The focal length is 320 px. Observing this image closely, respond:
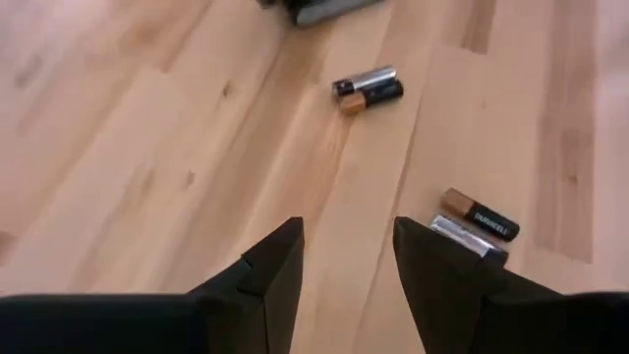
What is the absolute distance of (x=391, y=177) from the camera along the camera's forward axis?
22.8 cm

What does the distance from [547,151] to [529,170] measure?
0.03 meters

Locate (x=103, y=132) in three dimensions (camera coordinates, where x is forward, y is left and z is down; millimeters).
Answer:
(233, 158, -35)

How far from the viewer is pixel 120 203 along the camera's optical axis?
0.699 ft

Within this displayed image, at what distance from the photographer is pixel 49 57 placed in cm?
25.7

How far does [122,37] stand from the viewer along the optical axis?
268mm

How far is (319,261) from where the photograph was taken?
204 mm

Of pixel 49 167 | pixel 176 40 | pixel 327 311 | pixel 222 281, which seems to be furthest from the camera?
pixel 176 40

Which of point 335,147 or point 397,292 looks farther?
point 335,147

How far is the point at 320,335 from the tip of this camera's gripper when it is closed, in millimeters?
107

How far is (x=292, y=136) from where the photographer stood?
0.781 ft

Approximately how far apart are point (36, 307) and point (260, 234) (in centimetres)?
17.5

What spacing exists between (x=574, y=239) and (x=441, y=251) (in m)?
0.20

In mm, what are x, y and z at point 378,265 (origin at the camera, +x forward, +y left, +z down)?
(204, -39, 55)

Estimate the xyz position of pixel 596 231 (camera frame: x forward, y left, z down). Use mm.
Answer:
(219, -193, 36)

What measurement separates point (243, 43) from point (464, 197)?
21.4cm

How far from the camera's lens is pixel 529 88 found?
0.867 ft

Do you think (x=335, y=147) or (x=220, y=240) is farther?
(x=335, y=147)

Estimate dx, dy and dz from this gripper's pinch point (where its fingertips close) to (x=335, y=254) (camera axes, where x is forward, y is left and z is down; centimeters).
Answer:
(9.7, -0.1, 2.9)

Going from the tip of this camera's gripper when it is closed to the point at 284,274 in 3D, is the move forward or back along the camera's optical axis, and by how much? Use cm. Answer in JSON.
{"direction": "back", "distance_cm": 3.3}

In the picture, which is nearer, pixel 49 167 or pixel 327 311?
pixel 327 311

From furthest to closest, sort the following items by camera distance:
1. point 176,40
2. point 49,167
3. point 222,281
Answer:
1. point 176,40
2. point 49,167
3. point 222,281

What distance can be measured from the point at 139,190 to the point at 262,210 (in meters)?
0.09

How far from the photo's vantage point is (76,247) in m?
0.20

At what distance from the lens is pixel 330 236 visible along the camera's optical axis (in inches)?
8.28

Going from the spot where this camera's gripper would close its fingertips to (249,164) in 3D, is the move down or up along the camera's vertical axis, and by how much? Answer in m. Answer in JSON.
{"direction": "up", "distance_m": 0.030}

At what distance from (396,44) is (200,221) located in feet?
0.71
